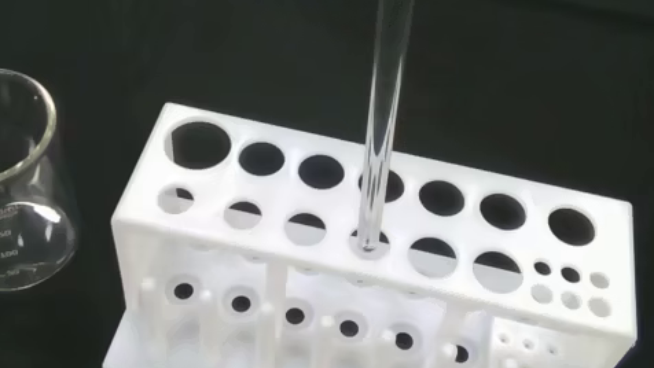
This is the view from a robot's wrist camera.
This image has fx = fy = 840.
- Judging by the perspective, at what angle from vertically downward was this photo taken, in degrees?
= 36
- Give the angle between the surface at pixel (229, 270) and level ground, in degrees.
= 11
